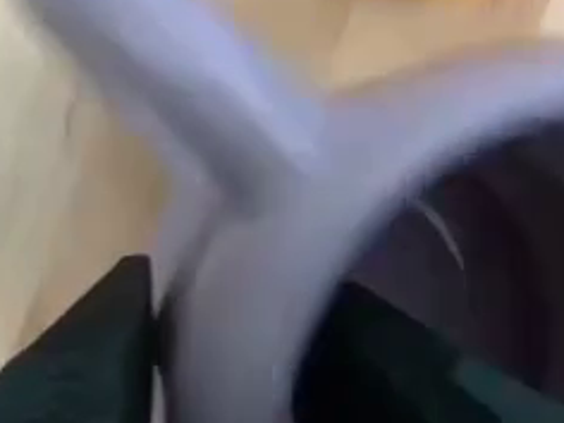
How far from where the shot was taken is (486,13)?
194mm

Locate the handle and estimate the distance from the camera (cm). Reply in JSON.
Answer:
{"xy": [137, 75], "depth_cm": 7.8}

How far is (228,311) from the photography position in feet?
0.251

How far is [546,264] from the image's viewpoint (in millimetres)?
134

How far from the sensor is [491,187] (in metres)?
0.136

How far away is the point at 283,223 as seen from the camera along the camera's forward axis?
7.5 cm

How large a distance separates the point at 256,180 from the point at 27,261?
0.103 metres

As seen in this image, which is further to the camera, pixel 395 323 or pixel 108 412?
pixel 395 323

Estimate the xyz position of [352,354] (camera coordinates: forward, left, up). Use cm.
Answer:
(8.2, -0.7, -1.4)

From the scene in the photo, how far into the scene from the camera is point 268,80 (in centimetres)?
7.9

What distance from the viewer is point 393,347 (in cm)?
8.0

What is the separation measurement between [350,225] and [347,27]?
121 mm

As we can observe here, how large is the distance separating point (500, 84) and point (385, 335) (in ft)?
0.090

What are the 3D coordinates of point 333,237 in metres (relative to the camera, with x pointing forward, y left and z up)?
(0.072, -0.004, -0.002)

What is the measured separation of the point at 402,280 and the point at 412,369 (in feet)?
0.261

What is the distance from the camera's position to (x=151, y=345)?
3.52 inches

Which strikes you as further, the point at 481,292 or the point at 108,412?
the point at 481,292

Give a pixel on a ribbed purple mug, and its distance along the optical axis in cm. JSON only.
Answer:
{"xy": [517, 311], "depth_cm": 14.2}

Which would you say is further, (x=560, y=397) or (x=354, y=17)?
(x=354, y=17)
